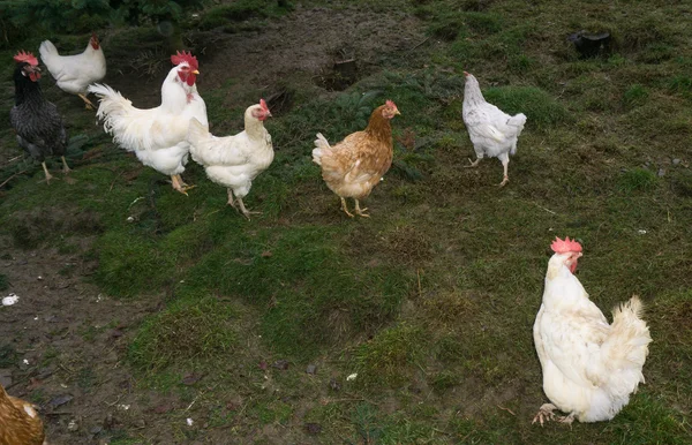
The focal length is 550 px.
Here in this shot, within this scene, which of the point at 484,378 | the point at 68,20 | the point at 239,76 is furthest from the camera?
the point at 239,76

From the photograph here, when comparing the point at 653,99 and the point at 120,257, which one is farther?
the point at 653,99

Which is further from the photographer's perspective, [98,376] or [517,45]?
[517,45]

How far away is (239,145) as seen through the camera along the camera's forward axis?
522cm

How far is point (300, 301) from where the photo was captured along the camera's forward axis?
461 centimetres

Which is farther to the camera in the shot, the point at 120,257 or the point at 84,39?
the point at 84,39

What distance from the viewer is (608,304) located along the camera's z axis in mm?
4426

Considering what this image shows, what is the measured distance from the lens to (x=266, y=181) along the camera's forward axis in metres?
6.09

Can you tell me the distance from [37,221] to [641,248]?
5.97m

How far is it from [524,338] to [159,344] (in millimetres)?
2828

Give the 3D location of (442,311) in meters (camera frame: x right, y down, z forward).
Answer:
(0.76, 0.71, 4.37)

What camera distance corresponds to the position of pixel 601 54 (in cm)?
797

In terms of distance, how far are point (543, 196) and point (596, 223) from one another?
623 millimetres

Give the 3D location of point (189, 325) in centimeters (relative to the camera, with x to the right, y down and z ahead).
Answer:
(-126, 83, 445)

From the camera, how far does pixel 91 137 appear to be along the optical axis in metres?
7.28

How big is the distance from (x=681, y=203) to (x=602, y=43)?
356 cm

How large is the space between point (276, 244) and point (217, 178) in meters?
0.90

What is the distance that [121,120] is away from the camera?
233 inches

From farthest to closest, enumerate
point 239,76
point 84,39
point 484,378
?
point 84,39 > point 239,76 > point 484,378

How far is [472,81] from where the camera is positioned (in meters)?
5.80

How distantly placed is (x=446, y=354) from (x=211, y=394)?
175 centimetres

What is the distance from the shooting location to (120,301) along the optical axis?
5008 mm

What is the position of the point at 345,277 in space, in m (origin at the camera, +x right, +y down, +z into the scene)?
(0.00, 0.47, 4.69)
